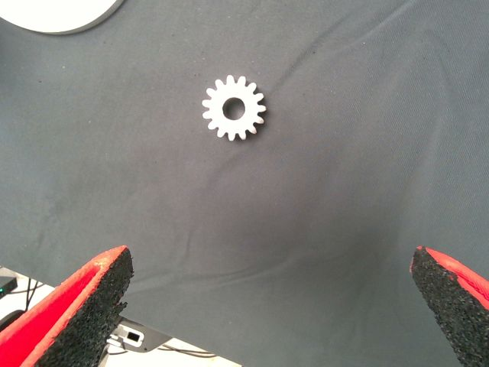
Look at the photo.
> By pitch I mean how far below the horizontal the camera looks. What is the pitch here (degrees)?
76 deg
